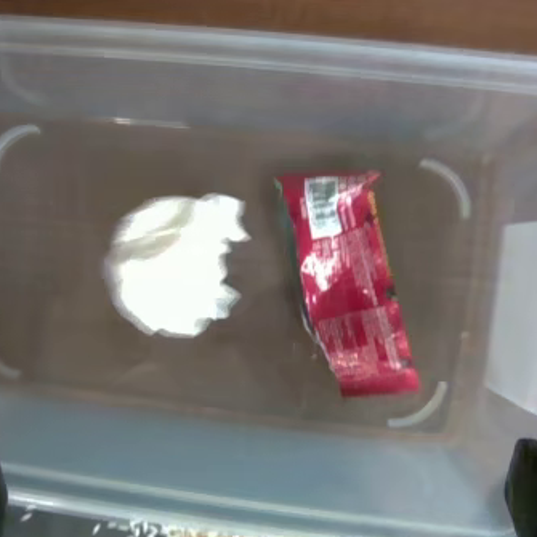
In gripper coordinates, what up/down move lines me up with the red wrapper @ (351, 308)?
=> 6.0 centimeters down
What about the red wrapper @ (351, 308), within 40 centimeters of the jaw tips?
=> yes
